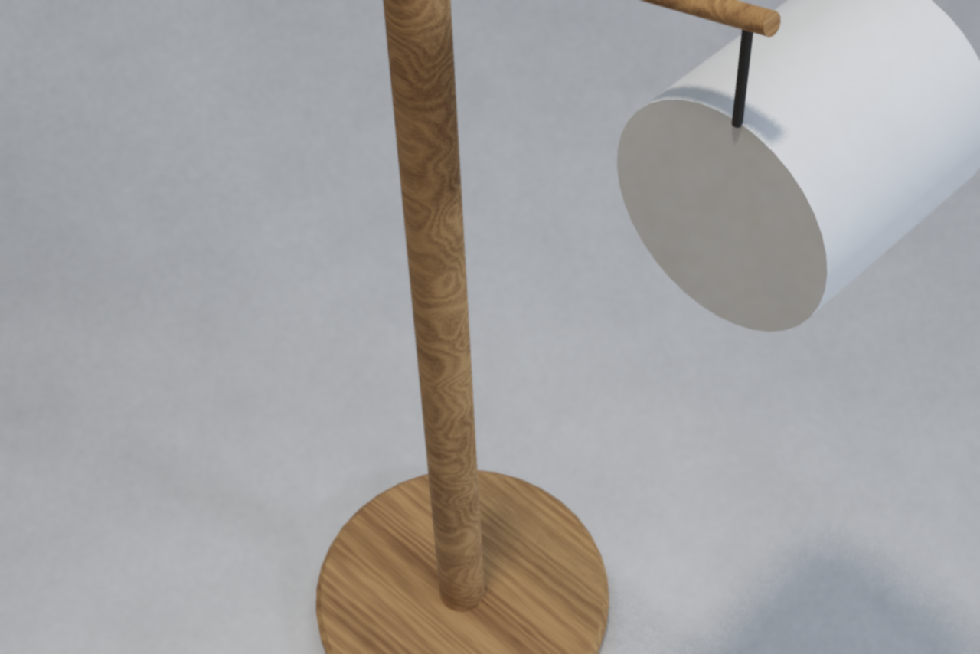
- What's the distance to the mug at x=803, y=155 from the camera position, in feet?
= 2.0
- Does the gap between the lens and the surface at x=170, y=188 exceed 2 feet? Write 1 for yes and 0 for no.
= 1
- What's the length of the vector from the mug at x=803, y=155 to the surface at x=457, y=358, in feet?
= 0.9
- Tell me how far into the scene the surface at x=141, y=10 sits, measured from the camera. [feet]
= 4.3
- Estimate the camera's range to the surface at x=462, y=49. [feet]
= 4.3
